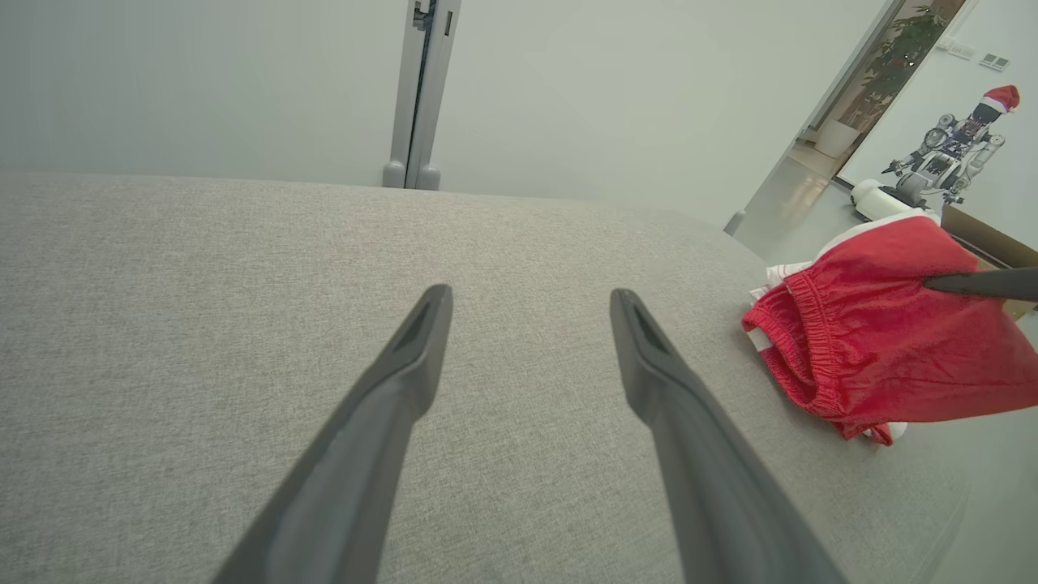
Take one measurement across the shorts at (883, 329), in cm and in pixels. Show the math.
Physical size ~ 15.4 cm
Endpoints: (829, 242), (941, 421)
Apparent size = sqrt((941 - 829)**2 + (421 - 242)**2) = 211 px
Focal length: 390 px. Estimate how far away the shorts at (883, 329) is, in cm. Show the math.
Distance from the camera = focal length * physical size / apparent size = 390 * 15.4 / 211 = 28.5 cm
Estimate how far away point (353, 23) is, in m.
0.58
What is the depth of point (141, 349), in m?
0.20
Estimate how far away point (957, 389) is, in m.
0.27
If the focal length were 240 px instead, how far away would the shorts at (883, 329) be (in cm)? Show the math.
Distance from the camera = focal length * physical size / apparent size = 240 * 15.4 / 211 = 17.5 cm
